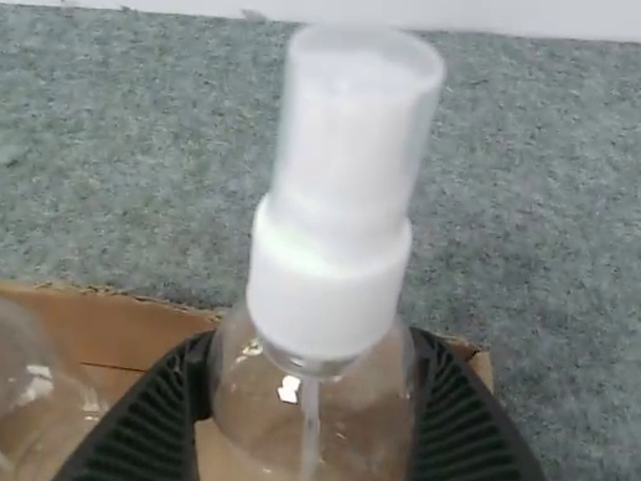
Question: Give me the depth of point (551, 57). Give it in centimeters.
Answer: 35.2

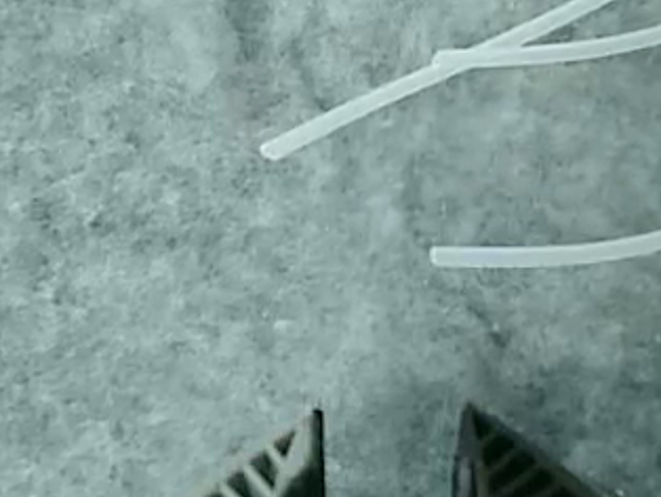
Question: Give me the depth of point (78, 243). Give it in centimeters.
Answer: 16.3

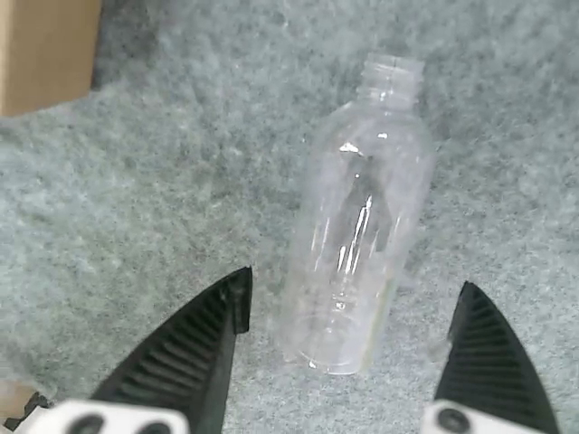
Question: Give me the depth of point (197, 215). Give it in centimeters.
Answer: 17.1

